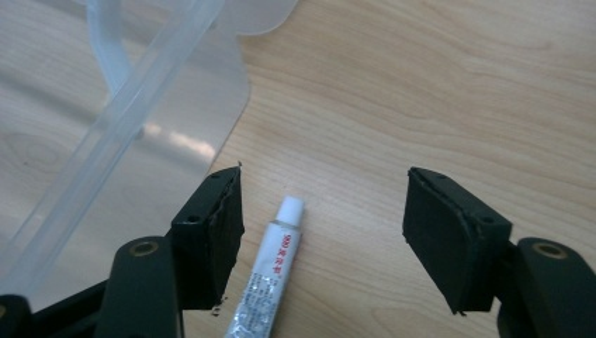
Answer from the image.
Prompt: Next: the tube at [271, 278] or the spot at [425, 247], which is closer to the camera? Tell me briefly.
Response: That would be the spot at [425, 247].

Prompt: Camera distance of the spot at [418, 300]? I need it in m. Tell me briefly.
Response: It's about 0.179 m away.

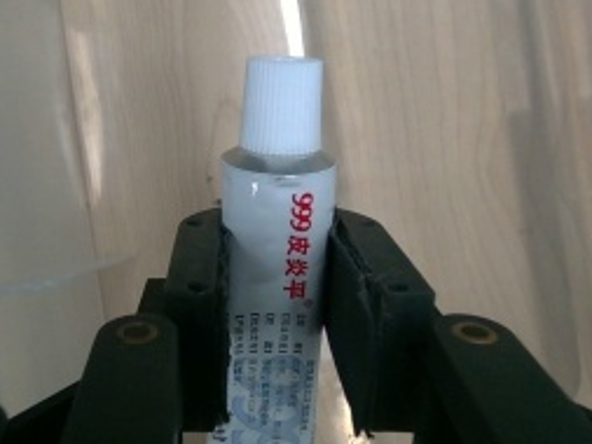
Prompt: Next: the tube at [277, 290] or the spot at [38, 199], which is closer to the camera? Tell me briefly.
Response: That would be the tube at [277, 290].

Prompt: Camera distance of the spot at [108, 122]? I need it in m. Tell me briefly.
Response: It's about 0.180 m away.

